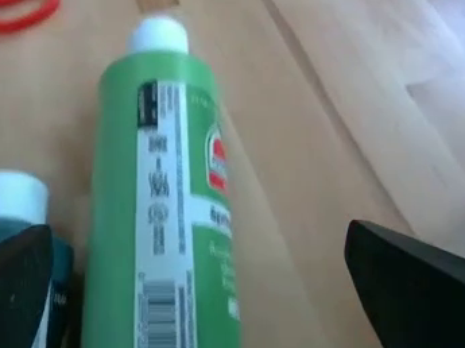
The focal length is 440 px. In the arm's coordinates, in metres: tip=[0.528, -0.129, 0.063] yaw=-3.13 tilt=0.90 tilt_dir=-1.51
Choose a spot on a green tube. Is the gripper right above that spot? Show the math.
Green tube: pixel (165, 243)
Spot straight below the gripper: (211, 282)
Gap right in the image ≈ -0.014 m
Gap up in the image ≈ 0.011 m
Image right, in the arm's axes = (cos(yaw), sin(yaw)) = (cos(-3.13), sin(-3.13)) = (-1.000, -0.012)
Image up, in the arm's axes = (-sin(yaw), cos(yaw)) = (0.012, -1.000)
Move = gap right × image right + gap up × image up = -0.014 × (-1.000, -0.012) + 0.011 × (0.012, -1.000) = (0.014, -0.011) m
Target = tip + move = (0.528, -0.129) + (0.014, -0.011) = (0.542, -0.140) m
Length of the move = √(0.014² + (-0.011)²) = 0.018 m
Lined up (within 0.02 m)? 0.018 < 0.02, so yes
